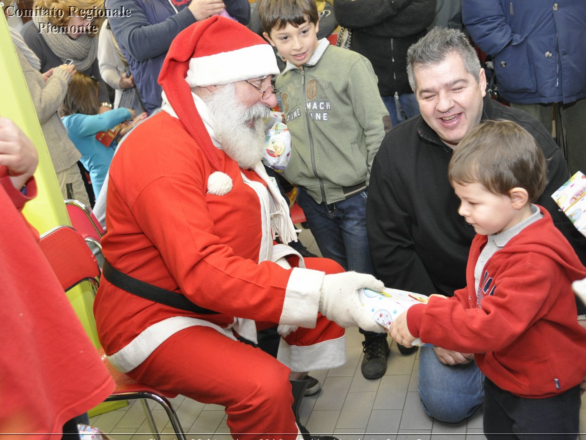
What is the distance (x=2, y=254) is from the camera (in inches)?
48.1

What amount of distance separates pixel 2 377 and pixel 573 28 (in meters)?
4.01

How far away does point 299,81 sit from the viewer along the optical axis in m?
3.62

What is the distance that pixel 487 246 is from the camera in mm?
2013

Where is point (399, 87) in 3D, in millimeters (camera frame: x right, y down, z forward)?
(786, -973, 4469)

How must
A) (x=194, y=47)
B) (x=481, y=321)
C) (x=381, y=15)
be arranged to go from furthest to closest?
(x=381, y=15), (x=194, y=47), (x=481, y=321)

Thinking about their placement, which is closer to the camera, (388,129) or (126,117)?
(388,129)

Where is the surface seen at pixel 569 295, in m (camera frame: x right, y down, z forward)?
(0.85, 0.23, 1.86)

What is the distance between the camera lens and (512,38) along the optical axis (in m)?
4.11

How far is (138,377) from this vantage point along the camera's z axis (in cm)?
237

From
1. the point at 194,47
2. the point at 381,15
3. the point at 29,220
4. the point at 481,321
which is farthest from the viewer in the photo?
the point at 381,15

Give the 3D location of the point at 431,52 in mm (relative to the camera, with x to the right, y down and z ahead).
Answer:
(568, -682, 2483)

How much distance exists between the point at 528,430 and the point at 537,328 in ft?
1.16

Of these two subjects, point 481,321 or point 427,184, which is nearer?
point 481,321

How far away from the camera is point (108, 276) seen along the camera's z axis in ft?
8.04

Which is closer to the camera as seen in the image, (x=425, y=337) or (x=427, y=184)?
(x=425, y=337)

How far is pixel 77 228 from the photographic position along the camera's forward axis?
316 centimetres

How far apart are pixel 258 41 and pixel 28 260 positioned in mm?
1659

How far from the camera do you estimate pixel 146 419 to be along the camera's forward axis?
317 cm

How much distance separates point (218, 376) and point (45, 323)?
3.29ft

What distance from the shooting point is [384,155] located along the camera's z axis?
2831 mm

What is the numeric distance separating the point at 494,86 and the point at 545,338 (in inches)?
137

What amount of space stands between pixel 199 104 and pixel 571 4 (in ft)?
9.14
